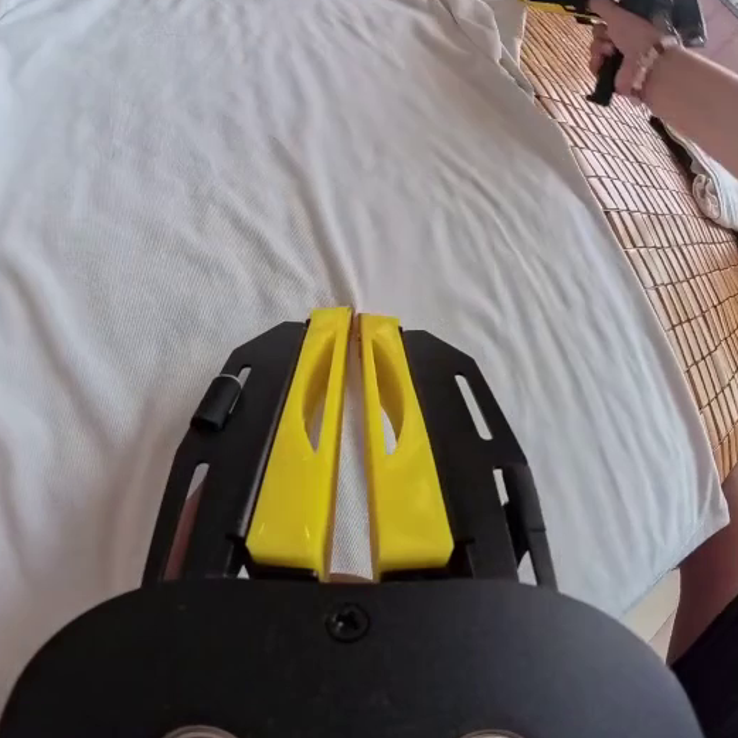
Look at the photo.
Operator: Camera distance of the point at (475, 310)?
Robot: I'd say 194 millimetres.
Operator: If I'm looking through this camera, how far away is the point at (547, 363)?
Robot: The depth is 203 millimetres.
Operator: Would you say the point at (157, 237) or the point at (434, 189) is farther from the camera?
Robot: Looks like the point at (434, 189).
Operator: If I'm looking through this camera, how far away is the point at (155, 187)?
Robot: 153 millimetres from the camera.
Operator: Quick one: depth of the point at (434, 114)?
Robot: The point at (434, 114) sits about 242 millimetres away.
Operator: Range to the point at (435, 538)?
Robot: I'd say 67 millimetres.
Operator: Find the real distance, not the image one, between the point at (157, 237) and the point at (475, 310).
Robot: Roughly 152 millimetres.
